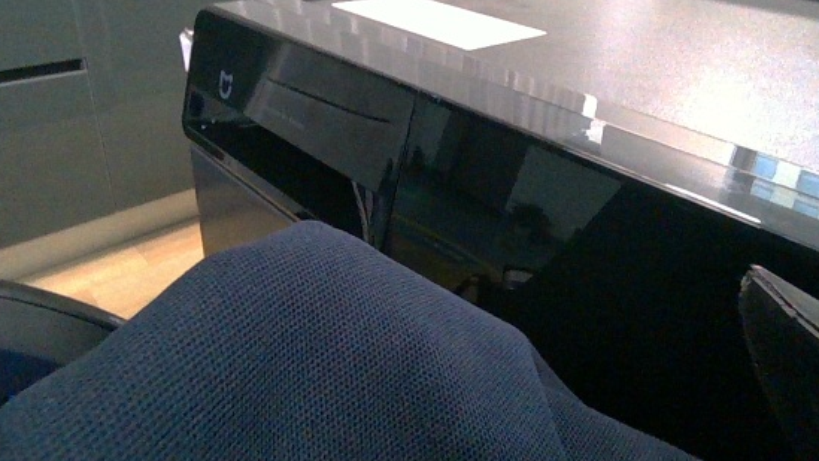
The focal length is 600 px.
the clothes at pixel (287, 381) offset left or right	Left 1.1 inches.
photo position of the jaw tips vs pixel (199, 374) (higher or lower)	Higher.
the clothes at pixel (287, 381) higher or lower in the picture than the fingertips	Lower.
